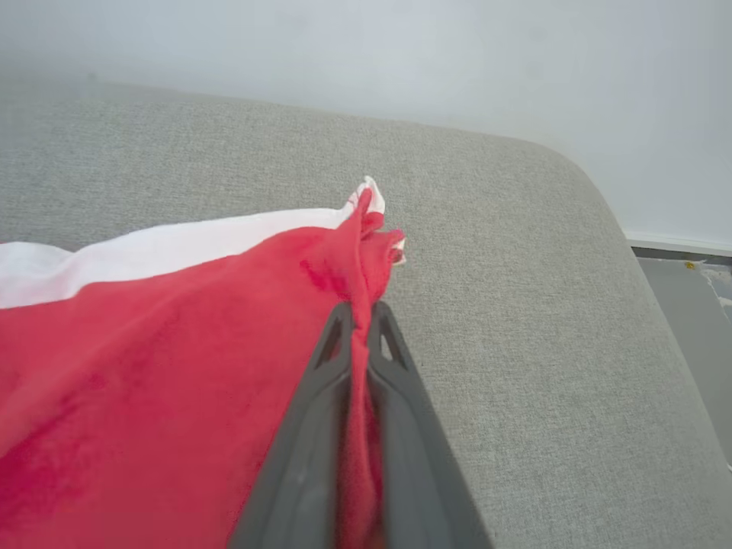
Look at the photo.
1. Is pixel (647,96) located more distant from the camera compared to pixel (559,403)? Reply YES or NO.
YES
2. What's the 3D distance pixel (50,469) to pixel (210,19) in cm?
Estimated: 39.8 cm.
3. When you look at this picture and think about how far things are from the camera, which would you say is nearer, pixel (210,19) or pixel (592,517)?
Pretty sure it's pixel (592,517).
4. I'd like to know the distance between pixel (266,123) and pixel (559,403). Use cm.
Best guess: 28.1 cm.
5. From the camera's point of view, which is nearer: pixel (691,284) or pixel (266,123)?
Pixel (266,123), it seems.
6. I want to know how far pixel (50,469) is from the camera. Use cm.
Roughly 13.4 cm.
